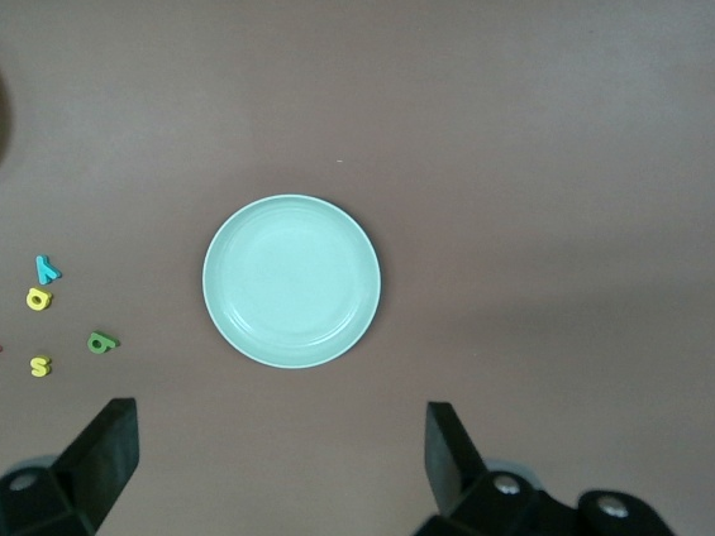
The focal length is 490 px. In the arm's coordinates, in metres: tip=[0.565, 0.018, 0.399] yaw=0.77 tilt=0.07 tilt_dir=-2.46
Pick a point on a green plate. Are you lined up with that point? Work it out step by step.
Green plate: at (290, 280)
Where the gripper would land: (329, 248)
Gap right in the image ≈ -0.045 m
Gap up in the image ≈ -0.037 m
Image right, in the arm's axes = (cos(yaw), sin(yaw)) = (cos(0.77), sin(0.77)) = (0.718, 0.696)
Image up, in the arm's axes = (-sin(yaw), cos(yaw)) = (-0.696, 0.718)
Move = gap right × image right + gap up × image up = -0.045 × (0.718, 0.696) + (-0.037) × (-0.696, 0.718) = (-0.007, -0.058) m
Target = tip + move = (0.565, 0.018) + (-0.007, -0.058) = (0.558, -0.040) m
Distance to move = √((-0.007)² + (-0.058)²) = 0.058 m
Lined up (within 0.02 m)? 0.058 ≥ 0.02, so no
